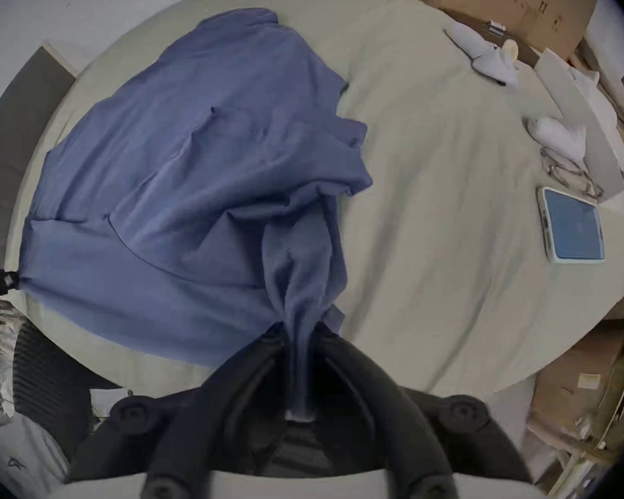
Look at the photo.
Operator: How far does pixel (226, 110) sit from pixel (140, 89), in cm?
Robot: That's roughly 14.4 centimeters.
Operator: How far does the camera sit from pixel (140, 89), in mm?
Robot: Approximately 158 millimeters.
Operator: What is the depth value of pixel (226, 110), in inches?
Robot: Its depth is about 6.1 inches.
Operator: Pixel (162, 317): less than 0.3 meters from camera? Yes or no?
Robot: yes
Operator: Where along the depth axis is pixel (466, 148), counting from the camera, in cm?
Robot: Close to 15.7 centimeters.
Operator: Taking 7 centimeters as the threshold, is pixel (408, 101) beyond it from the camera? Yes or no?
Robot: yes
